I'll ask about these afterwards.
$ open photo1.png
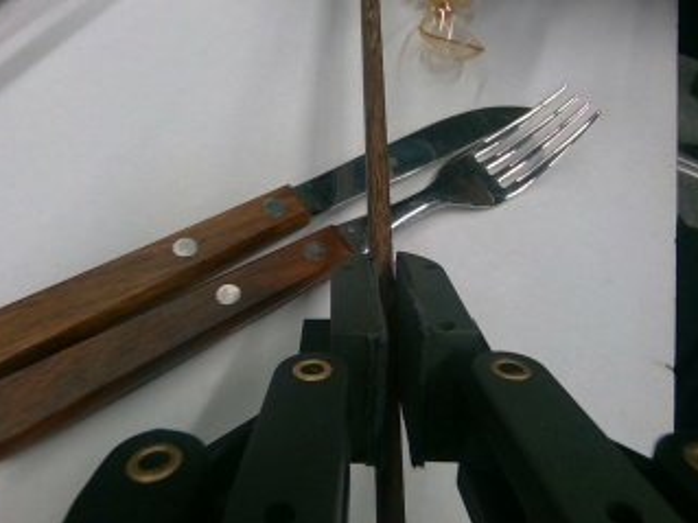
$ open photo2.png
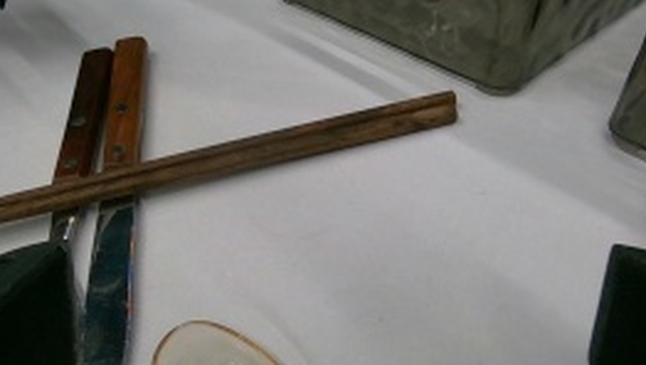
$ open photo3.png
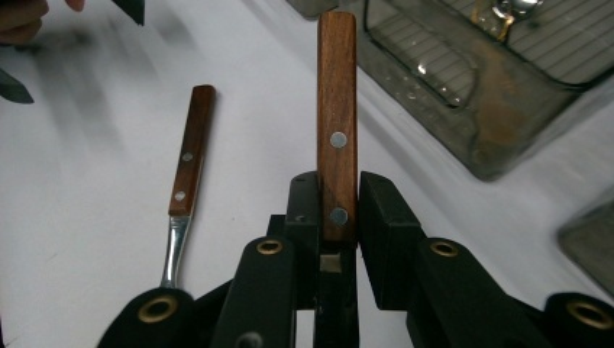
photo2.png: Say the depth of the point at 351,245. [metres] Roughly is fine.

0.18 m

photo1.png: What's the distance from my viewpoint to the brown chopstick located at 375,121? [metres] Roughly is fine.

0.11 m

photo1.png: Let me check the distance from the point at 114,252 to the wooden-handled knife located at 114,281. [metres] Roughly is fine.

0.02 m

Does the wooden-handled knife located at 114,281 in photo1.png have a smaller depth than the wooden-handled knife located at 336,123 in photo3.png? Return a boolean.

False

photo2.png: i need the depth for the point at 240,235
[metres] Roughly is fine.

0.18 m

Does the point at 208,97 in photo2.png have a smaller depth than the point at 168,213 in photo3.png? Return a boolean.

False

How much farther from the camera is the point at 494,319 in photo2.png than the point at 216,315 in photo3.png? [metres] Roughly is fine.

0.09 m

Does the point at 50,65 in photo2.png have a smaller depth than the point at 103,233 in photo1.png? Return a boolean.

False

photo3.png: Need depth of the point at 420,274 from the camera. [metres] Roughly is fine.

0.06 m

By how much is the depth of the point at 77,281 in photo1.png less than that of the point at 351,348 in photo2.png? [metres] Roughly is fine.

0.03 m

